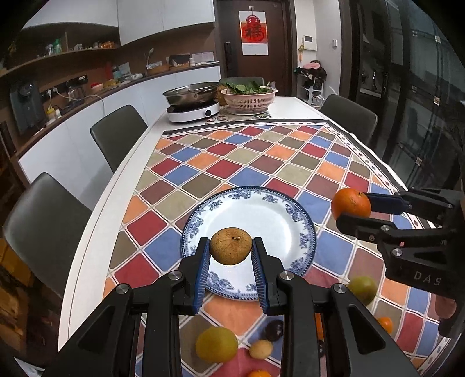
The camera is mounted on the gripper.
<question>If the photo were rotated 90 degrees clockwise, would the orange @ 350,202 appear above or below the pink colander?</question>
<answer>below</answer>
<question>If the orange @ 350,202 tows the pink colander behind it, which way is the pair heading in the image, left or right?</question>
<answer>right</answer>
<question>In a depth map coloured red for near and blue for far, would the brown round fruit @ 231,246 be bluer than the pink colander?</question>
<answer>no</answer>
